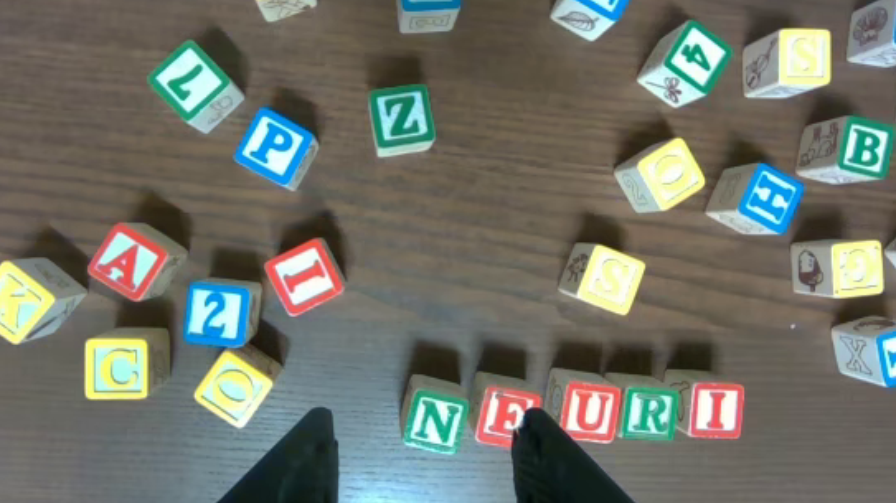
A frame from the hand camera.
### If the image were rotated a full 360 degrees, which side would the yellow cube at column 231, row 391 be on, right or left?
Left

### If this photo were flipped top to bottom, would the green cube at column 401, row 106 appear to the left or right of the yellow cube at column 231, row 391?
Right

